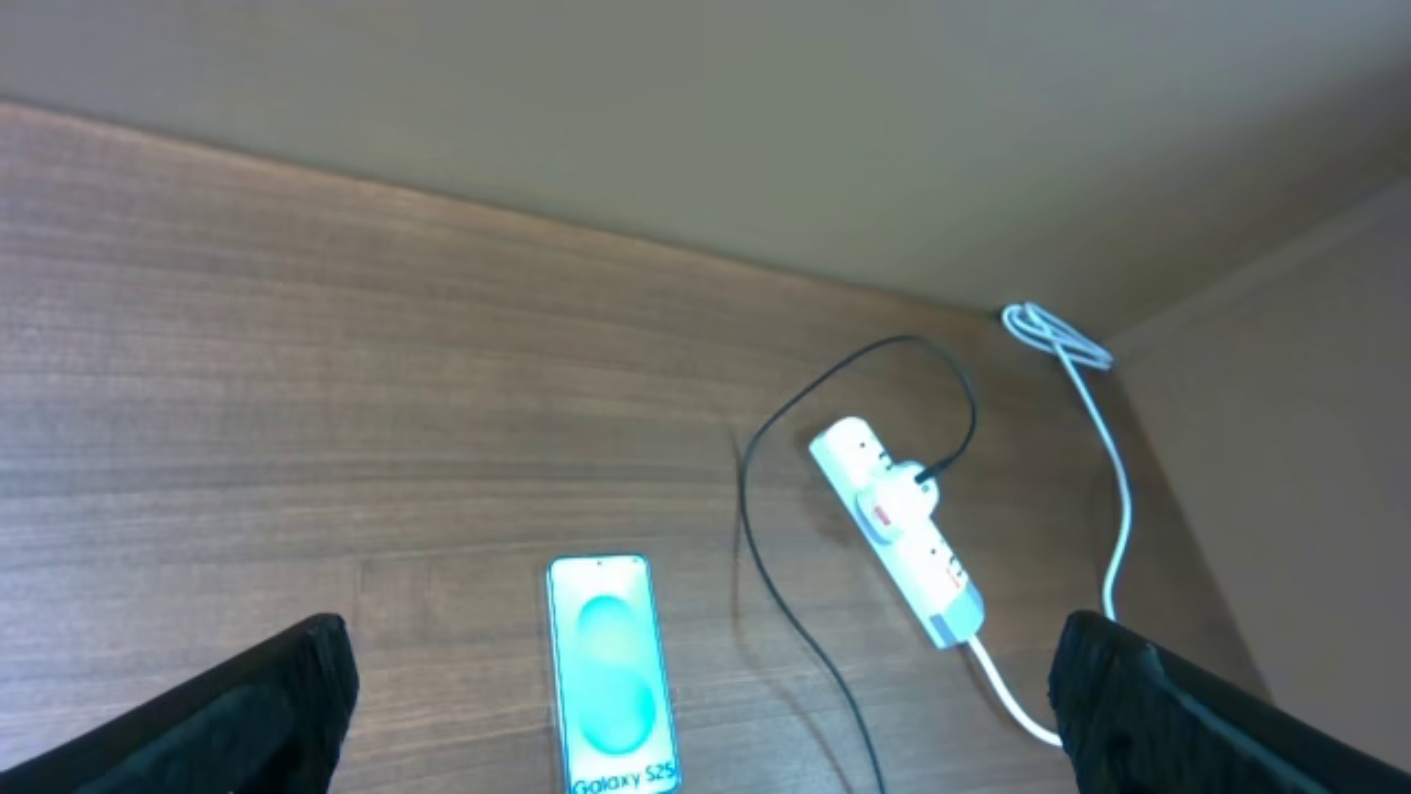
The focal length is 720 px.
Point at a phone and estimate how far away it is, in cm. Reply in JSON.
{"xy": [607, 704], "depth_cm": 43.1}
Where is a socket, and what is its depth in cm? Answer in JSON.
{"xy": [896, 530], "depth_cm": 57.2}
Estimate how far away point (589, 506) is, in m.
0.495
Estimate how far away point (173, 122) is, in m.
0.461
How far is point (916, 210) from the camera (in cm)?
67.8
